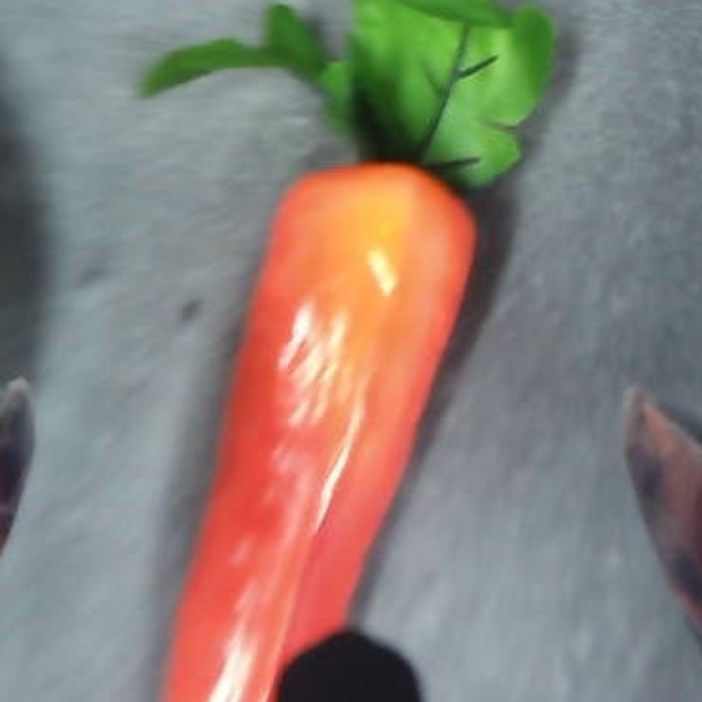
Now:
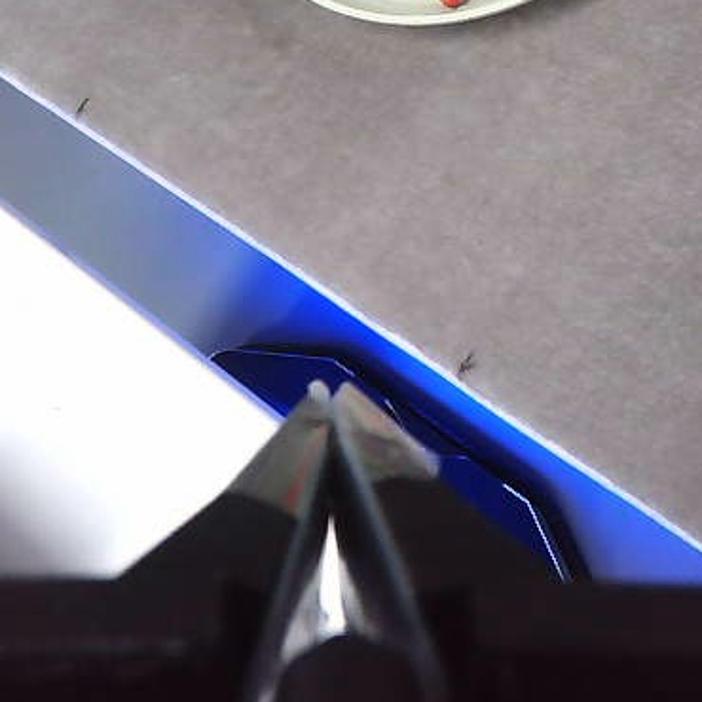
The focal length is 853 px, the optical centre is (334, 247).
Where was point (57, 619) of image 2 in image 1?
on the gripper
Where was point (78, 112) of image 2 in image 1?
out of view
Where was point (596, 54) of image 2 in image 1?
out of view
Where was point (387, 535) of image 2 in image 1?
on the gripper
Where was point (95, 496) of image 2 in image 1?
out of view
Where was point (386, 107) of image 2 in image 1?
out of view
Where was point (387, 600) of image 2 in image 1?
on the gripper
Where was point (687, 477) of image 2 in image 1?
out of view
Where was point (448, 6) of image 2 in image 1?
out of view
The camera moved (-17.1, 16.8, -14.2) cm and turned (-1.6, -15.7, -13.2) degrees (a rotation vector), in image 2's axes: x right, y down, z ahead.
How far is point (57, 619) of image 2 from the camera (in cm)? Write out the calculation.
Same point in image 1: it moves with the camera, so can't triangulate
Depth by eye ≈ 5.4 cm
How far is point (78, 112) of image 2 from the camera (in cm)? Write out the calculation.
Same point in image 1: out of view, so can't triangulate
Depth by eye ≈ 40.6 cm
